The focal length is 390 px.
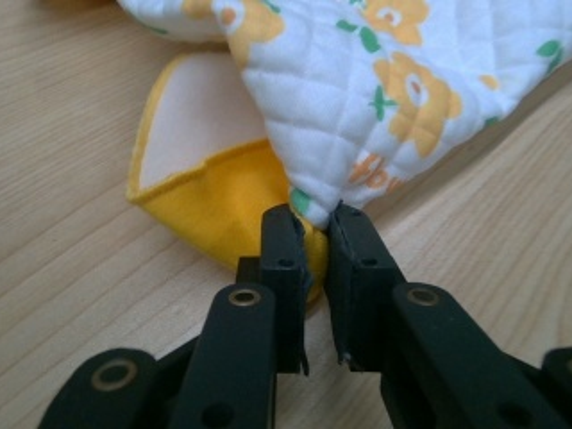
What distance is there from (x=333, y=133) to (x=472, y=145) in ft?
0.25

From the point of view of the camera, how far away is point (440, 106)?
96 millimetres

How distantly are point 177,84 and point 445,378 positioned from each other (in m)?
0.08

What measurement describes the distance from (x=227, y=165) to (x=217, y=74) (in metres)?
0.02

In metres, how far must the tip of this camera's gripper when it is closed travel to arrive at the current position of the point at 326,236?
0.02

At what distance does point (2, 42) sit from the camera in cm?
15.7

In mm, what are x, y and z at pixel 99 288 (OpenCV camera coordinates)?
(-56, 22, 113)

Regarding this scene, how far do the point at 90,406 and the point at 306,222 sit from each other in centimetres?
5.7

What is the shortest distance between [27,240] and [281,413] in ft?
0.31

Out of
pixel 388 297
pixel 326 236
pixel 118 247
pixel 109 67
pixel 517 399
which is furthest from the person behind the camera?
pixel 109 67

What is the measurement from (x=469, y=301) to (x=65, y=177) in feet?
0.44

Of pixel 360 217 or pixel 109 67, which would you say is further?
pixel 109 67

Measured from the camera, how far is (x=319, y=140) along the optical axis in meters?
0.09

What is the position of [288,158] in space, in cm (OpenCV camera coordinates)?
(0.1, -1.3, 8.7)

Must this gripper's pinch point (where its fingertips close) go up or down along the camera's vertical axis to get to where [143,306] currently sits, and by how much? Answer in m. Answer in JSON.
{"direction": "down", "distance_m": 0.019}

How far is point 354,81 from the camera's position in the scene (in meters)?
0.09

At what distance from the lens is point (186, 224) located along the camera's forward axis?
0.09m

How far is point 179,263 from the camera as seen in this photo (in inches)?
4.61

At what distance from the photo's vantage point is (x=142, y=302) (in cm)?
11.2

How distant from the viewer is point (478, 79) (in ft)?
0.38

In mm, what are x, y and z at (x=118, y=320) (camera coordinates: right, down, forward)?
(-48, 30, 109)

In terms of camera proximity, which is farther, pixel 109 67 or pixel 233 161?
pixel 109 67

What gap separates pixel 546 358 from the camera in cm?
5.9

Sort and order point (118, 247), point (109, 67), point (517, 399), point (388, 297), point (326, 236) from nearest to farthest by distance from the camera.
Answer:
point (517, 399) < point (388, 297) < point (326, 236) < point (118, 247) < point (109, 67)

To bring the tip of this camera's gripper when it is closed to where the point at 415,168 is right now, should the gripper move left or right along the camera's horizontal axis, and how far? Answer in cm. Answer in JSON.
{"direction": "right", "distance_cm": 2.7}

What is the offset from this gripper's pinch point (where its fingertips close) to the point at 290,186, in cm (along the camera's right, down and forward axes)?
(-0.4, -1.4, -2.1)

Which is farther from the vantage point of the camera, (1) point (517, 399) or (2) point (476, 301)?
(2) point (476, 301)
